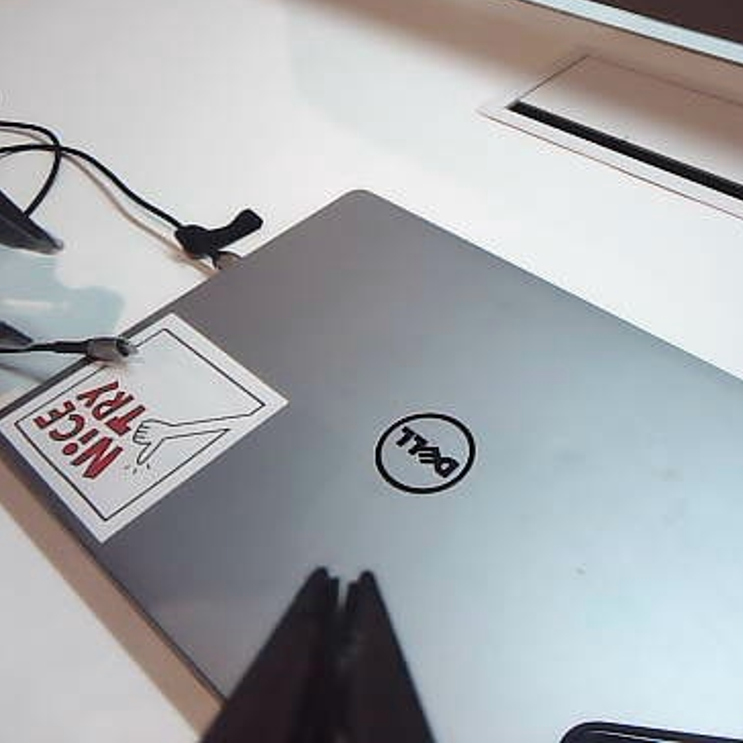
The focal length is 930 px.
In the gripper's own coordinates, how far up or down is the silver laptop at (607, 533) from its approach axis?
down: 18.2 cm
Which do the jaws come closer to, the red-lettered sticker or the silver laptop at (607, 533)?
closer: the silver laptop
